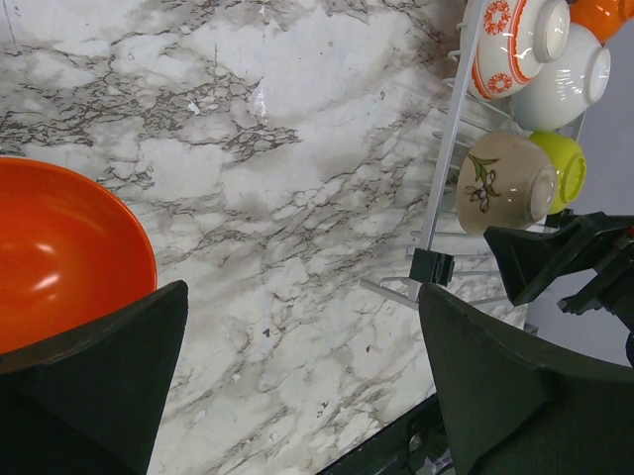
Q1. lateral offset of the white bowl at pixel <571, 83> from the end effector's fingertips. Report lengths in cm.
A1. 26.6 centimetres right

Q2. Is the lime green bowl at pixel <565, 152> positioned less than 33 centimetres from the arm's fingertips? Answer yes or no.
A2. no

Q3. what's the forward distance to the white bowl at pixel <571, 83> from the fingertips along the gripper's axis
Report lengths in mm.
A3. around 299 millimetres

